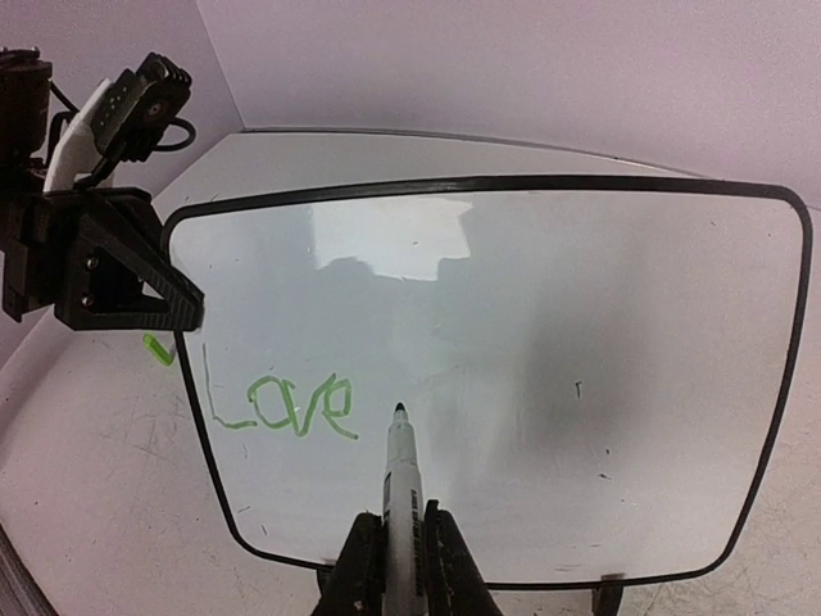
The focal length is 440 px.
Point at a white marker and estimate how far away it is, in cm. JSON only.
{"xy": [400, 494], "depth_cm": 10.3}
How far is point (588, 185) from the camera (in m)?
0.145
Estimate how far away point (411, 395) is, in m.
0.185
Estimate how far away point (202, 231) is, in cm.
18.4
